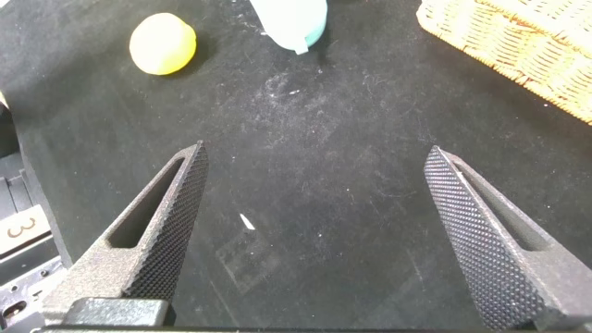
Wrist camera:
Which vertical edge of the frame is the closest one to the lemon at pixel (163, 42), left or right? left
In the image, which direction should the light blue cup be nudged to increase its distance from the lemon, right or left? right
